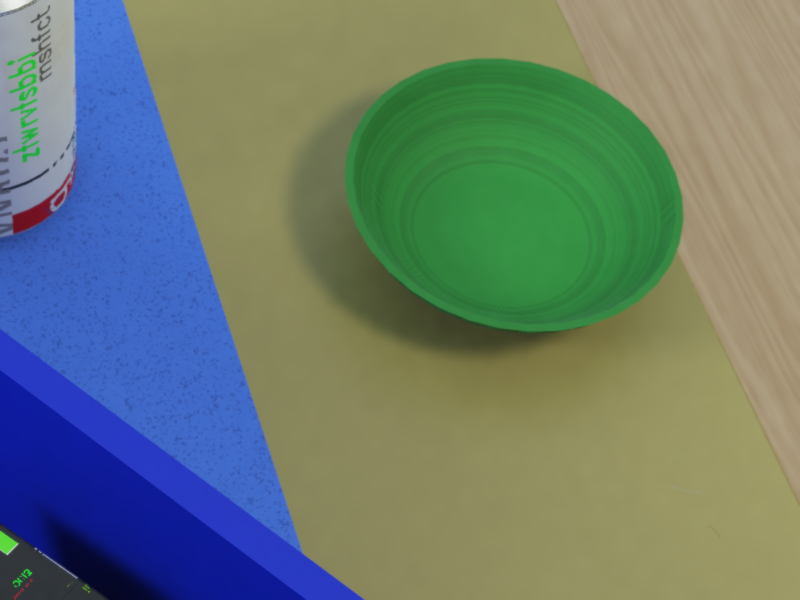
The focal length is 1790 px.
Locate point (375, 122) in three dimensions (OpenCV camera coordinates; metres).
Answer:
(-0.009, -0.065, 0.657)

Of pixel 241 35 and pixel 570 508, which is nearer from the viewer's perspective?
pixel 570 508

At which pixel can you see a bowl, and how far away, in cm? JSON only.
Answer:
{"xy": [513, 195], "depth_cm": 67.8}

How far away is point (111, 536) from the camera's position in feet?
1.639

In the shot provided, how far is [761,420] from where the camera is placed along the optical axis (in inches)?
54.55

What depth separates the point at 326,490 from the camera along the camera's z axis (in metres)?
0.601

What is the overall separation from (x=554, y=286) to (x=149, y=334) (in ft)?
0.487

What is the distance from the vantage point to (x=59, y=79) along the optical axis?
59.1cm

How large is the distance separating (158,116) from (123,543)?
230 millimetres

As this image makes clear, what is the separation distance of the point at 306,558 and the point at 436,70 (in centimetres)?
26.8

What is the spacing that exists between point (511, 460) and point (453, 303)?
0.061 metres

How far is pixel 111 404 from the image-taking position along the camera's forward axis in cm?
60.8

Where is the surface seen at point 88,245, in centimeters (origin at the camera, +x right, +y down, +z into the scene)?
(-11.2, -2.0, 64.3)

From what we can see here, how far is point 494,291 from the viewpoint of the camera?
652 mm

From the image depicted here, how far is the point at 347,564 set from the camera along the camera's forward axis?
0.587 m

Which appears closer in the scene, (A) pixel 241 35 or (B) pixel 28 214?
(B) pixel 28 214

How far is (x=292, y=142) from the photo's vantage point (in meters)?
0.683
